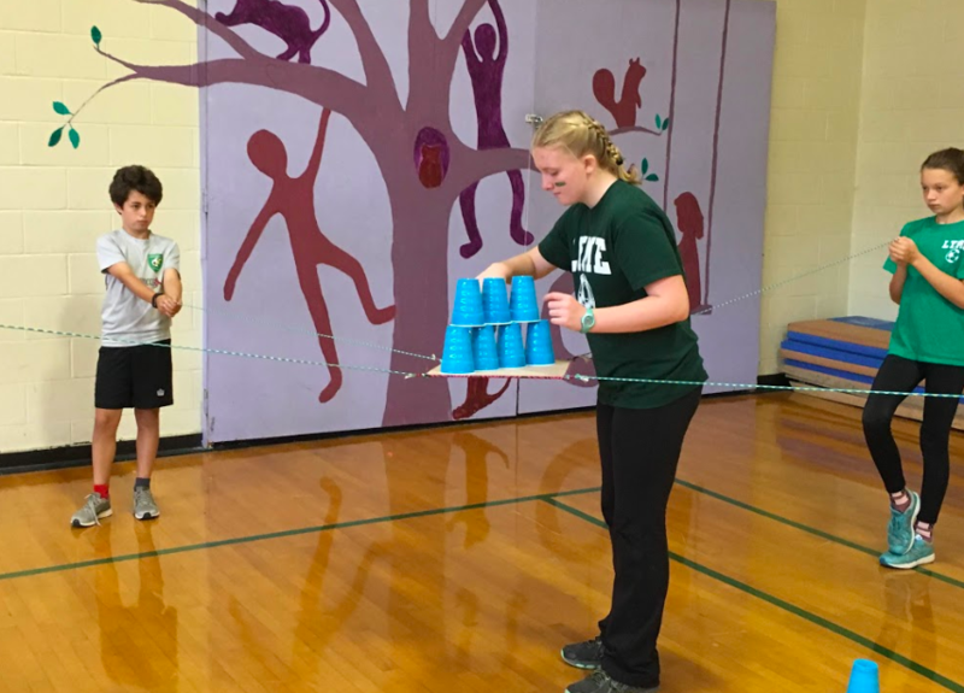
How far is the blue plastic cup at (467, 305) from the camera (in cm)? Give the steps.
Edges: (467, 278), (467, 326)
Physical size: about 13.7 cm
Size in pixels = 326 - 278 = 48 px
Focal length: about 1100 px
Depth = focal length * physical size / size in pixels = 1100 * 13.7 / 48 = 314.0 cm
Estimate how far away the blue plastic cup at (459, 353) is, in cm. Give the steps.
Edges: (457, 326), (457, 375)
Physical size: about 13.7 cm
Size in pixels = 375 - 326 = 49 px
Depth = focal length * physical size / size in pixels = 1100 * 13.7 / 49 = 307.6 cm
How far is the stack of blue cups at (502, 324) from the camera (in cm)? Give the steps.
Edges: (441, 355), (554, 354)
Physical size: about 32.2 cm
Size in pixels = sqrt((554 - 441)^2 + (355 - 354)^2) = 113 px
Depth = focal length * physical size / size in pixels = 1100 * 32.2 / 113 = 313.5 cm
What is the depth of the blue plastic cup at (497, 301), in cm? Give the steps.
Edges: (492, 277), (498, 324)
Physical size: about 13.4 cm
Size in pixels = sqrt((498 - 492)^2 + (324 - 277)^2) = 47 px
Depth = focal length * physical size / size in pixels = 1100 * 13.4 / 47 = 313.6 cm
